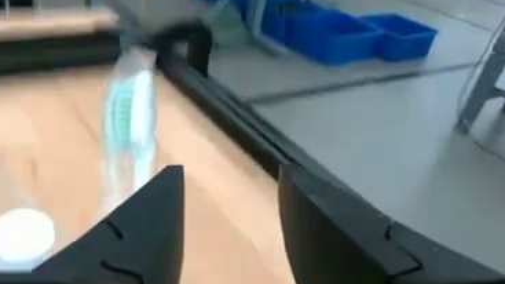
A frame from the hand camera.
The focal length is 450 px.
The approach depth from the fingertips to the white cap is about 5.6in.
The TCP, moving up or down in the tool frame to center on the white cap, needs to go 4.6in down.
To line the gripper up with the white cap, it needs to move 4.6in to the left.
